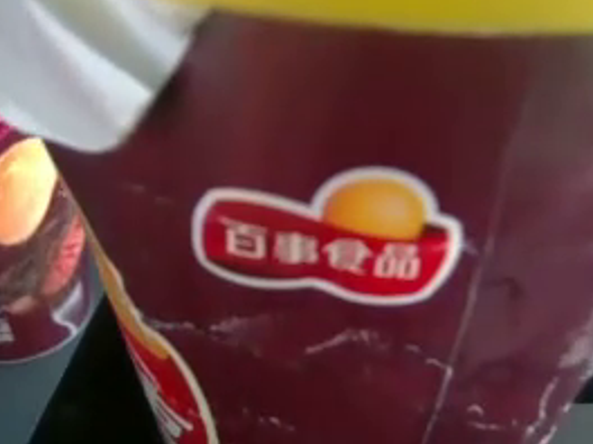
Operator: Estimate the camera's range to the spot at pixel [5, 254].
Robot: Roughly 26.3 cm.
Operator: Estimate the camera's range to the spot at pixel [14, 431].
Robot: Roughly 28.8 cm.
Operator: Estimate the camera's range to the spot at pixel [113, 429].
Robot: Roughly 7.8 cm.
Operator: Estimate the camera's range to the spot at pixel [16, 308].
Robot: Roughly 28.4 cm.
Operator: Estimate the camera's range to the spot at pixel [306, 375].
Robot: Roughly 5.6 cm.
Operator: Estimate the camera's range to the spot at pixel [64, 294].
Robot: Roughly 29.7 cm.
